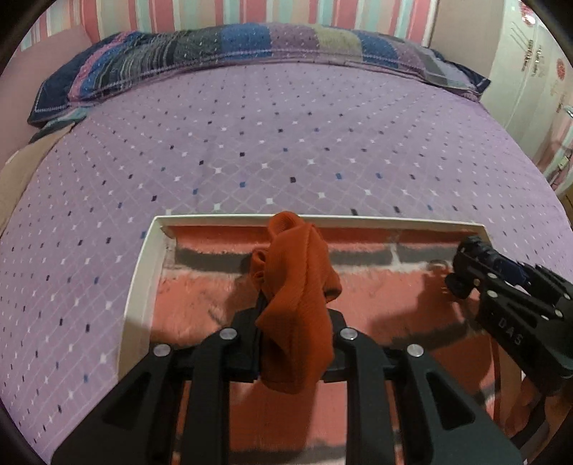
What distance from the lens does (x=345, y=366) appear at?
0.210 feet

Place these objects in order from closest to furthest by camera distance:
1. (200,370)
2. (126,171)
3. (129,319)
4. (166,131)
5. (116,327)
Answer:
(200,370)
(129,319)
(116,327)
(126,171)
(166,131)

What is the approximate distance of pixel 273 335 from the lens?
70mm

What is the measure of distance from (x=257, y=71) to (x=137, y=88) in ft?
1.380

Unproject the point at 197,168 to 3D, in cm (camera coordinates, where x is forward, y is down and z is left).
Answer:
(24.3, -8.0, 10.7)

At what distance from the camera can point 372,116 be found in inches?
13.29

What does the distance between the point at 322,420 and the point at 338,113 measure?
40.6 cm

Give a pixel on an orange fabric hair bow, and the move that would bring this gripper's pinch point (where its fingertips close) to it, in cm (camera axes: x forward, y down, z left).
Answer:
(297, 308), offset (-6.4, -1.2, -0.4)

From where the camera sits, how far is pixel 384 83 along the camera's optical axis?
1.632ft

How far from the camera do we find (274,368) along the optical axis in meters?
0.071

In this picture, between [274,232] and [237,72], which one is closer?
[274,232]

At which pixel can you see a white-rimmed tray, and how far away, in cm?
(143,272), 14.0 cm

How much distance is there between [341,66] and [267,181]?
644 mm

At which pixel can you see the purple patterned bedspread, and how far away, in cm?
[287,143], 26.8 cm

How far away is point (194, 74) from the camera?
0.498 metres

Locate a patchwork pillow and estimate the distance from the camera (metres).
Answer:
(233, 50), 0.507 metres

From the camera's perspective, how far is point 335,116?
322mm

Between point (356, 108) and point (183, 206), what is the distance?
0.349 meters

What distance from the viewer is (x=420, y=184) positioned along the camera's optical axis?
0.243 metres

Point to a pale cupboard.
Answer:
(530, 72)

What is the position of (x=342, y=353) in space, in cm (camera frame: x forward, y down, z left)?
(7.0, 4.3, -2.0)

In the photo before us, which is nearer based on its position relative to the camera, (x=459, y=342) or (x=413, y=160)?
(x=459, y=342)
